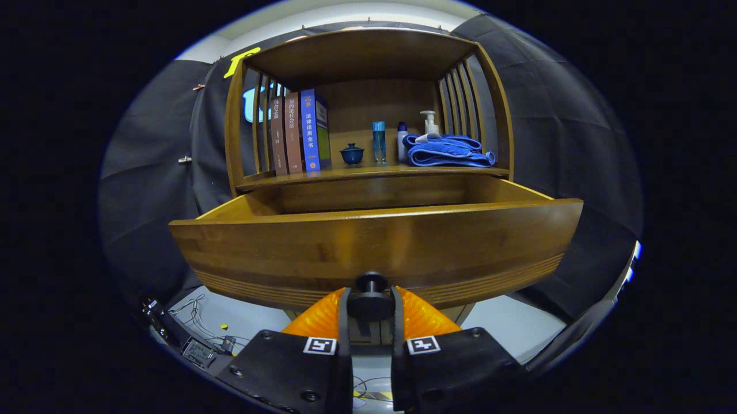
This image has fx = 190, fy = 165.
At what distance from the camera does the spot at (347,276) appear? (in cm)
15 cm
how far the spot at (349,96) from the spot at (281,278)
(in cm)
65 cm
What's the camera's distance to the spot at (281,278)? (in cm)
15 cm
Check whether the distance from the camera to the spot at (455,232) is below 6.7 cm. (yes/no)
no
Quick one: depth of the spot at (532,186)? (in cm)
62 cm
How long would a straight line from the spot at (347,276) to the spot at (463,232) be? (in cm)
10 cm
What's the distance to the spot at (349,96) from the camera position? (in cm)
52 cm
